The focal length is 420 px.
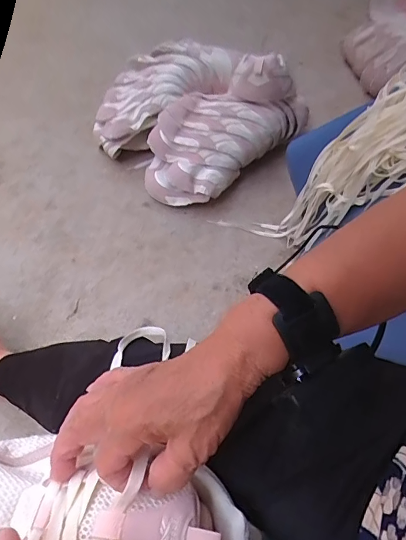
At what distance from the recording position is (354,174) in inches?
24.78

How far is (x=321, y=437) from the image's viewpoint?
304mm

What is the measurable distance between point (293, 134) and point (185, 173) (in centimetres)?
30.3

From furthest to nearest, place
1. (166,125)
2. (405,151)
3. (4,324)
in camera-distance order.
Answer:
(166,125)
(4,324)
(405,151)

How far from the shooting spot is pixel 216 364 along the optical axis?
0.826 feet

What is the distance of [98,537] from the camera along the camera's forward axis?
0.852 feet

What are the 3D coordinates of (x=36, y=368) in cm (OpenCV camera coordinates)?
(-20.3, 12.1, 51.5)

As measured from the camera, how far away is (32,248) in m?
0.84

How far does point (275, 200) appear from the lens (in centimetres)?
95.7

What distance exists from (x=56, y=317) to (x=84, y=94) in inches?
21.69

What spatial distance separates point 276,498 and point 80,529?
145 millimetres

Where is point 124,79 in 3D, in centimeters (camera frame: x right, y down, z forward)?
(-17.2, -41.6, 91.9)

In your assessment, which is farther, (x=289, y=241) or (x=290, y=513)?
(x=289, y=241)

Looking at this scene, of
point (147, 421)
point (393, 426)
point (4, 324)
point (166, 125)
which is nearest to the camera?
point (147, 421)

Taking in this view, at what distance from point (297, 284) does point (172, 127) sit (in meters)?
0.67

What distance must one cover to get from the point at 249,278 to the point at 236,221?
0.419 ft

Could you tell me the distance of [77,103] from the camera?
3.308 ft

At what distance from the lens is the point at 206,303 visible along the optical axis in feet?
2.57

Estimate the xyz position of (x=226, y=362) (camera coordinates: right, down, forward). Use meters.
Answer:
(0.014, 0.055, 0.251)

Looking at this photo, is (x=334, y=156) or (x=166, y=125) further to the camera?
(x=166, y=125)

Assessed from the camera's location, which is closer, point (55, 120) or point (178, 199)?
point (178, 199)

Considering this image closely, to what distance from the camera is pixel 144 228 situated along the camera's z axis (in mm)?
862

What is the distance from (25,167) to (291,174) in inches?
22.09
